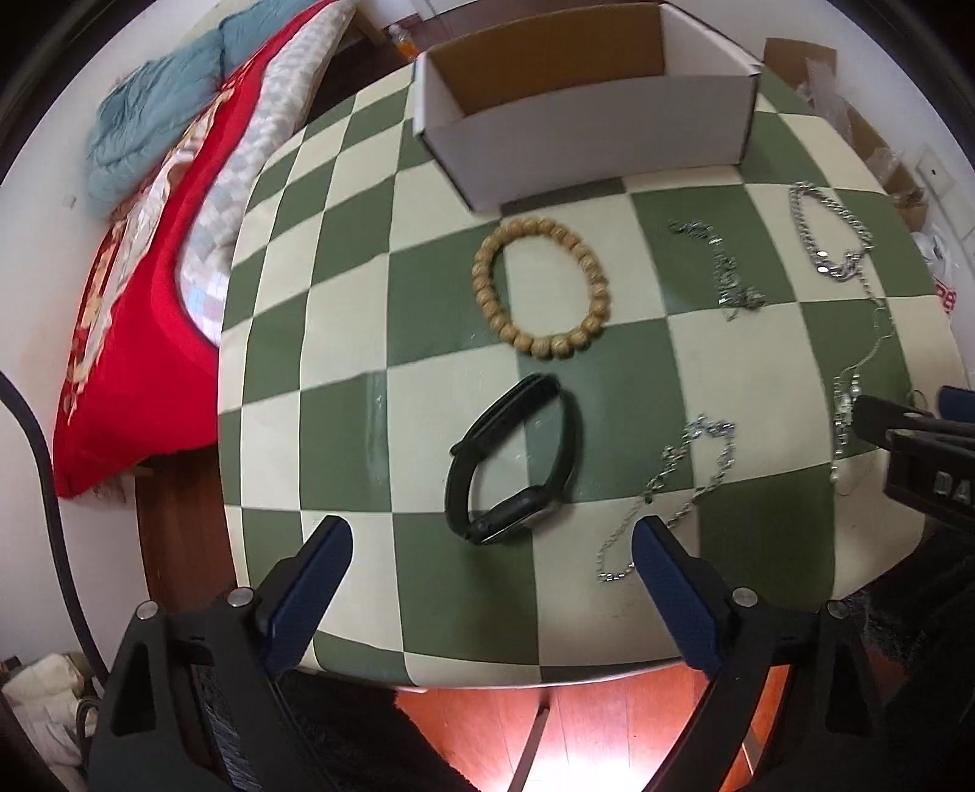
<question>What depth does the camera see the black wristband at (cm)? Round it.</question>
<answer>16 centimeters</answer>
<question>What's the range from the camera to the box at (533, 105) (cm)? Round it.</question>
<answer>13 centimeters</answer>
<question>length the black wristband please
Use cm. Round it.</question>
<answer>8 centimeters</answer>
